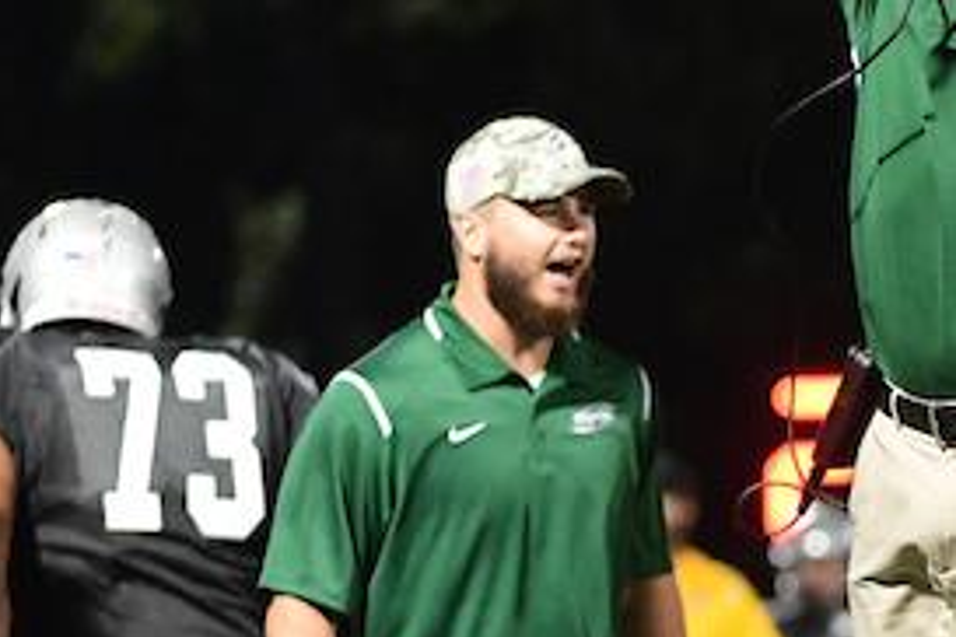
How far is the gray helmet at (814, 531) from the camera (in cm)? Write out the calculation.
Edges: (771, 540), (850, 540)
True size ≈ 29.5 cm
Size in the image = 850 − 771 = 79 px
Focal length ≈ 8790 px
Distance from the camera = focal length × true size ÷ size in the image = 8790 × 29.5 ÷ 79 = 3282.3 cm
